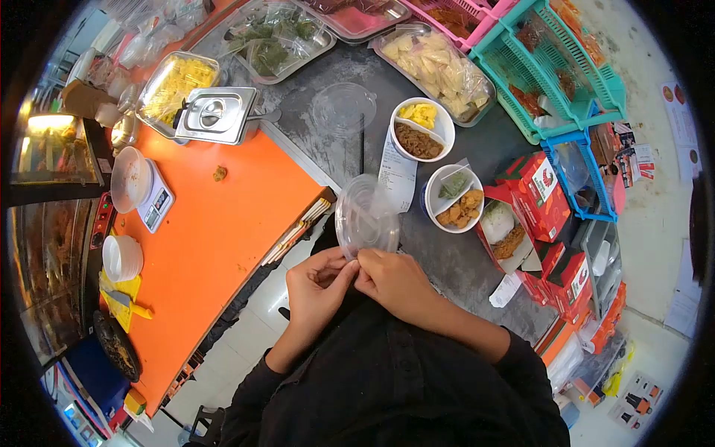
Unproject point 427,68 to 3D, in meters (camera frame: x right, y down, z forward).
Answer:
(0.149, -0.341, 0.380)

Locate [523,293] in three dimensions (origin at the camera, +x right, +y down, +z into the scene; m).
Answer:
(0.481, 0.187, 0.519)

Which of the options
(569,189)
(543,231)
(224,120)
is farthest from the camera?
(569,189)

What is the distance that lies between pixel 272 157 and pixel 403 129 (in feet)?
0.898

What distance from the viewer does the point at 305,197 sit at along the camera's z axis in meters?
0.458

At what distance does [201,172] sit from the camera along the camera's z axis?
435 millimetres

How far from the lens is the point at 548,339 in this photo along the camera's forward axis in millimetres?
543

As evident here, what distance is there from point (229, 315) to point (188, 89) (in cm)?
119.5

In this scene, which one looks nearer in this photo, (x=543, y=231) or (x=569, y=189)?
(x=543, y=231)

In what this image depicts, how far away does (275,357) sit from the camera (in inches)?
9.81

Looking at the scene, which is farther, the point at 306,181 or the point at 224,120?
the point at 306,181

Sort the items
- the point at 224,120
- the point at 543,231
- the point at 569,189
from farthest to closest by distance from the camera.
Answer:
the point at 569,189, the point at 543,231, the point at 224,120

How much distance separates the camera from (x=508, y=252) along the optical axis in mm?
450

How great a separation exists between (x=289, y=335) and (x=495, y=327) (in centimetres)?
27.2

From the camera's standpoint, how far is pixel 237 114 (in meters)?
0.332

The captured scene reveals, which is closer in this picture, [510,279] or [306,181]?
[306,181]

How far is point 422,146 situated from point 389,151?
0.074 meters

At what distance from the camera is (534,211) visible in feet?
1.243

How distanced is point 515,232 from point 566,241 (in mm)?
332

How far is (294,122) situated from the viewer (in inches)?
17.35

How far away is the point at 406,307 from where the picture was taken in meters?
0.241

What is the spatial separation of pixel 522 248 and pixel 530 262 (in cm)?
5.3

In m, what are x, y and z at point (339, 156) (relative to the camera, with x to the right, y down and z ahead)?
(-0.038, -0.149, 0.452)
